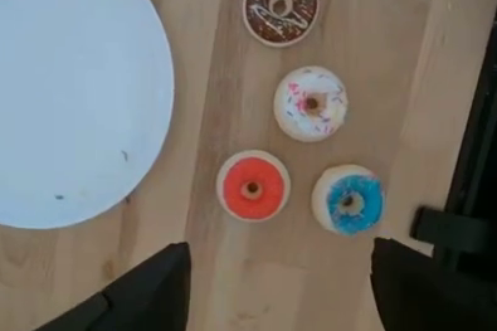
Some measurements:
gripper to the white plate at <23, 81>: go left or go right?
left
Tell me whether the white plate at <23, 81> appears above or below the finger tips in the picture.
above
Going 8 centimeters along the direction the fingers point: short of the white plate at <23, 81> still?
yes
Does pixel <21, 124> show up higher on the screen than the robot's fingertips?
yes
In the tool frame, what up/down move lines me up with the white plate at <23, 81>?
2.4 centimeters up
